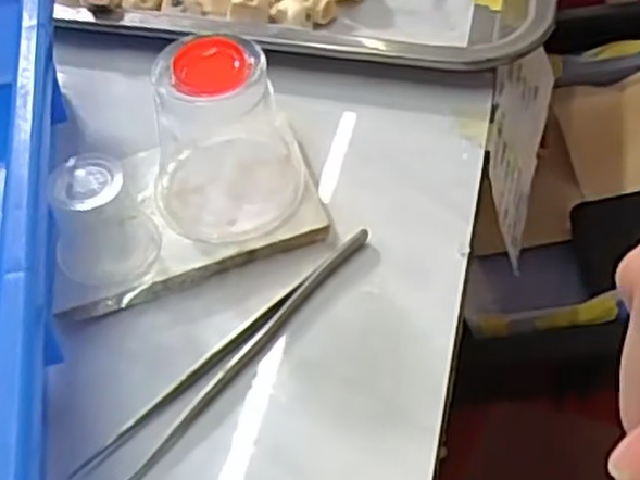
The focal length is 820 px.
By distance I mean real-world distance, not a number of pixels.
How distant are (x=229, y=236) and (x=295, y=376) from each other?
0.202 ft

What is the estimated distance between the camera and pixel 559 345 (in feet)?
1.599

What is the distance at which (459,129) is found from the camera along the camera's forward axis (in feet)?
1.162

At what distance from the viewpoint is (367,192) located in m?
0.335

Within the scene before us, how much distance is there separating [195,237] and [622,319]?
1.031 ft

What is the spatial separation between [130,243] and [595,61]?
482 millimetres

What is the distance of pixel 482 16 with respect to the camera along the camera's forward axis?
1.333 ft

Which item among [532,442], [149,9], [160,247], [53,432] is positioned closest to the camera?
[53,432]

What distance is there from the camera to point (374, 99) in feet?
1.210

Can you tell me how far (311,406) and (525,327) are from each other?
0.899ft

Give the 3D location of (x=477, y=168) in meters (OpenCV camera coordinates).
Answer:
(0.064, -0.029, 0.340)

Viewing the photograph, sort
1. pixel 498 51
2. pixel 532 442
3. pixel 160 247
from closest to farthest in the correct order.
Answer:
pixel 160 247 < pixel 498 51 < pixel 532 442

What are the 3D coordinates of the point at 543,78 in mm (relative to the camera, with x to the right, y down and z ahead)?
(111, -80, 415)

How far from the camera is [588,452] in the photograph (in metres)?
0.777

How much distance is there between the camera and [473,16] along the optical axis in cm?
40.4

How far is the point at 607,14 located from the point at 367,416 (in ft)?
1.629

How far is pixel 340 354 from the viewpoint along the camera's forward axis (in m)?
0.286

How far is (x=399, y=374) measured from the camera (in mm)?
282

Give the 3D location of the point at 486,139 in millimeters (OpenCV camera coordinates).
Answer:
(70, -43, 353)

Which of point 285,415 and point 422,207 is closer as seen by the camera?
point 285,415

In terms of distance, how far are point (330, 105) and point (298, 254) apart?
0.278ft

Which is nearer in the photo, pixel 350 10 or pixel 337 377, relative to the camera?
pixel 337 377

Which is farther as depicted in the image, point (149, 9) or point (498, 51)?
point (149, 9)
